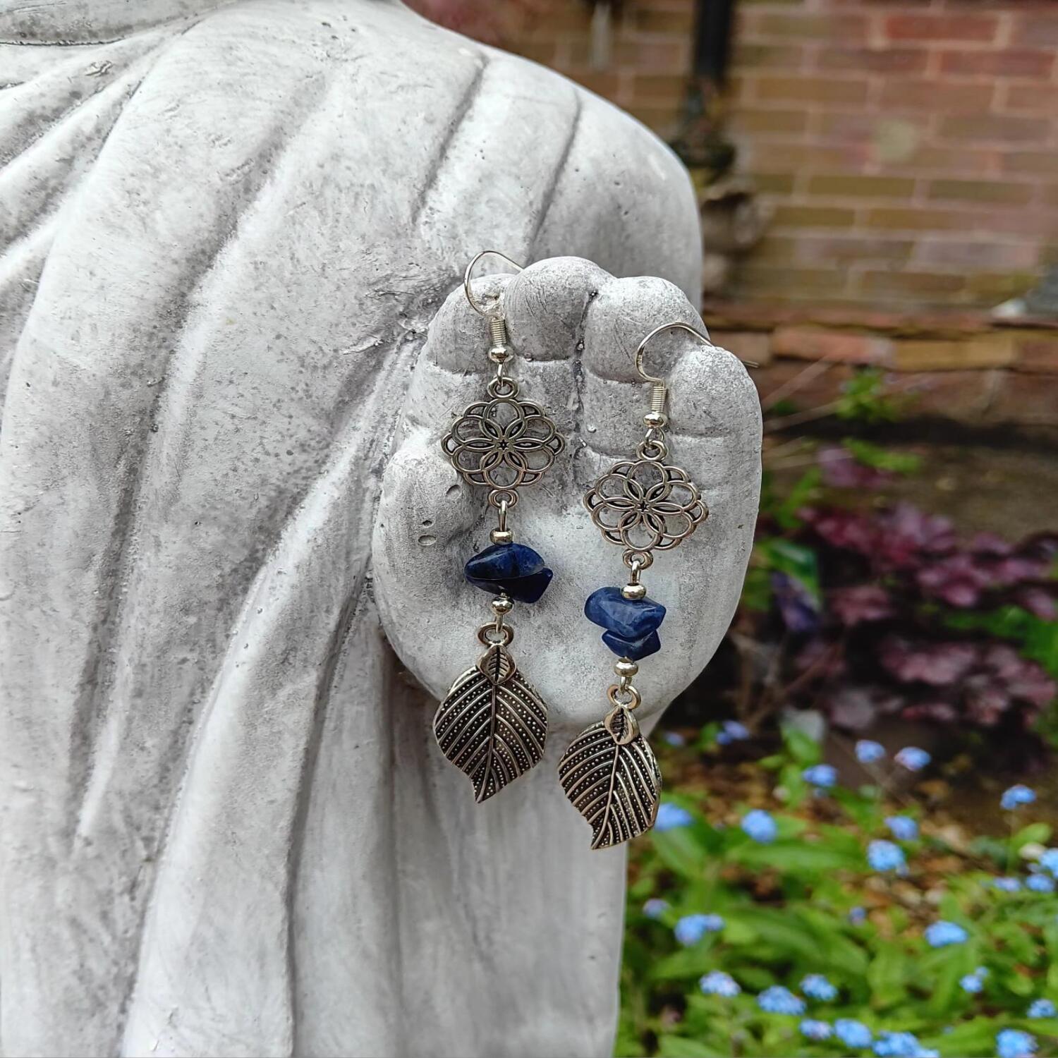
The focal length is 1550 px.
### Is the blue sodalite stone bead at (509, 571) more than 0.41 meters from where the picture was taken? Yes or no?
No.

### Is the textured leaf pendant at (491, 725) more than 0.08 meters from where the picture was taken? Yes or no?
Yes.

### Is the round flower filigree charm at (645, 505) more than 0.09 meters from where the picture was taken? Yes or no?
Yes.

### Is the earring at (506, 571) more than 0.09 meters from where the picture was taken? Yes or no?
Yes.

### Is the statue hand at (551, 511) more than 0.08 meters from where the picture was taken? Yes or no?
Yes.

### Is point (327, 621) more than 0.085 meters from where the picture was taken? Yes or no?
Yes.

